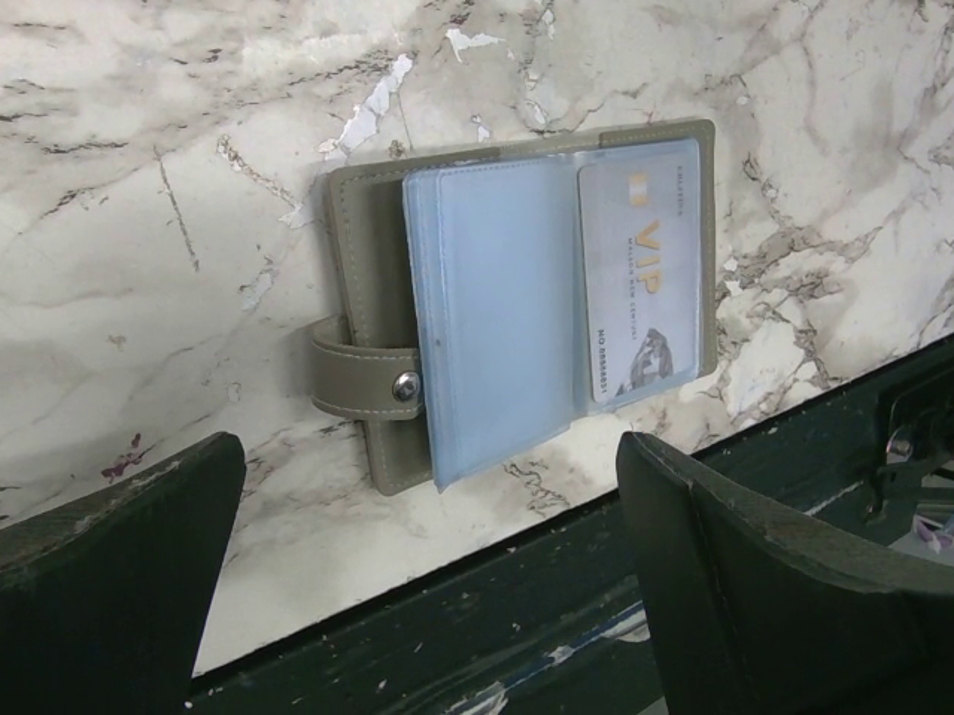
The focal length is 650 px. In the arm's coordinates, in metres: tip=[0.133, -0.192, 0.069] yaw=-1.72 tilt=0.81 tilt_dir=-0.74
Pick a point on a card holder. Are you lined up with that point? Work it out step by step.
Card holder: at (376, 376)
Where the gripper would land, going straight down: (364, 403)
Offset right in the image ≈ 0.004 m
Offset up in the image ≈ 0.008 m
Image right, in the arm's axes = (cos(yaw), sin(yaw)) = (cos(-1.72), sin(-1.72)) = (-0.149, -0.989)
Image up, in the arm's axes = (-sin(yaw), cos(yaw)) = (0.989, -0.149)
Move = offset right · image right + offset up · image up = 0.004 · (-0.149, -0.989) + 0.008 · (0.989, -0.149) = (0.007, -0.005) m
New position = tip + move = (0.133, -0.192) + (0.007, -0.005) = (0.140, -0.197) m
Distance to move = √(0.007² + (-0.005)²) = 0.009 m
Lined up (within 0.02 m)? 0.009 < 0.02, so yes
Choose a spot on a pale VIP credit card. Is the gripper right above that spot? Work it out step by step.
Pale VIP credit card: at (640, 192)
Where the gripper would land, going straight down: (364, 403)
Offset right in the image ≈ 0.109 m
Offset up in the image ≈ 0.060 m
Image right, in the arm's axes = (cos(yaw), sin(yaw)) = (cos(-1.72), sin(-1.72)) = (-0.149, -0.989)
Image up, in the arm's axes = (-sin(yaw), cos(yaw)) = (0.989, -0.149)
Move = offset right · image right + offset up · image up = 0.109 · (-0.149, -0.989) + 0.060 · (0.989, -0.149) = (0.043, -0.117) m
New position = tip + move = (0.133, -0.192) + (0.043, -0.117) = (0.176, -0.309) m
Distance to move = √(0.043² + (-0.117)²) = 0.125 m
Lined up (within 0.02 m)? 0.125 ≥ 0.02, so no
